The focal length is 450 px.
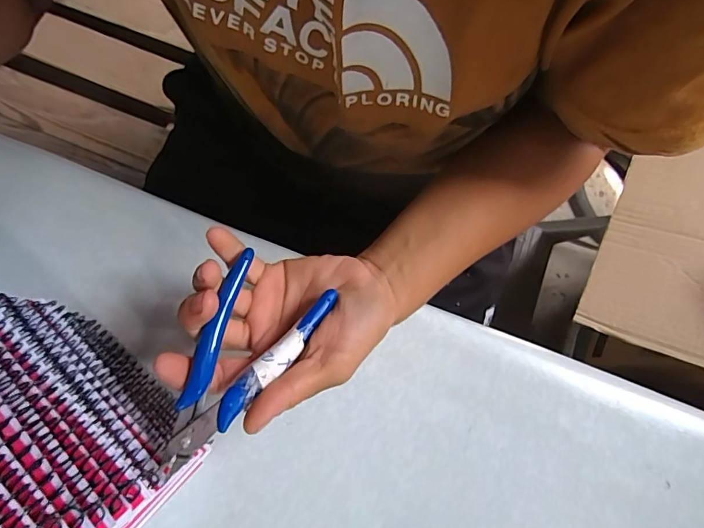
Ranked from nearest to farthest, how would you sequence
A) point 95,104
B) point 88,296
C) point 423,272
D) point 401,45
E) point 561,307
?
point 401,45 → point 423,272 → point 88,296 → point 95,104 → point 561,307

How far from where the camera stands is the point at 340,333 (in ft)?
0.82

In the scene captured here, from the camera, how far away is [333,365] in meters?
0.24

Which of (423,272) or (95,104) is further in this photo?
(95,104)

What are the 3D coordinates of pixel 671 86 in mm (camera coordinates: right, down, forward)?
(151, -84, 214)

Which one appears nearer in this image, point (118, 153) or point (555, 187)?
point (555, 187)

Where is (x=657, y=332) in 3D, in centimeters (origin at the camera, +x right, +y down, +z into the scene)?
(32.2, 7.2, 47.7)

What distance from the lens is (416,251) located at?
29.6cm

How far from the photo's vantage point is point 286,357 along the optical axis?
24.6 cm

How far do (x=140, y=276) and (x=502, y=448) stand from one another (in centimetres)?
28.4

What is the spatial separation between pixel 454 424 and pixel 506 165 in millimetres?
181

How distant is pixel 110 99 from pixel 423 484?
1.08m

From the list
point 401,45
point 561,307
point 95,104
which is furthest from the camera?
point 561,307

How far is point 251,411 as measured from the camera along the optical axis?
23.4cm

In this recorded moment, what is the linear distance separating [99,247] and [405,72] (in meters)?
0.25

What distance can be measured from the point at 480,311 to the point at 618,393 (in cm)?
18.0

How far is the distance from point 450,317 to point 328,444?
0.12 metres

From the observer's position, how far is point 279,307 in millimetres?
278

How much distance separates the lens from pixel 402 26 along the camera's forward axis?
0.770 ft

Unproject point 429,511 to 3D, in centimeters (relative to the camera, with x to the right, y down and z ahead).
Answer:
(5.2, 16.6, 30.3)

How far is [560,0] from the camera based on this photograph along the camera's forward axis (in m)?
0.21

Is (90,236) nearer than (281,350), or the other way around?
(281,350)

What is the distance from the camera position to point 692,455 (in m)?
0.31
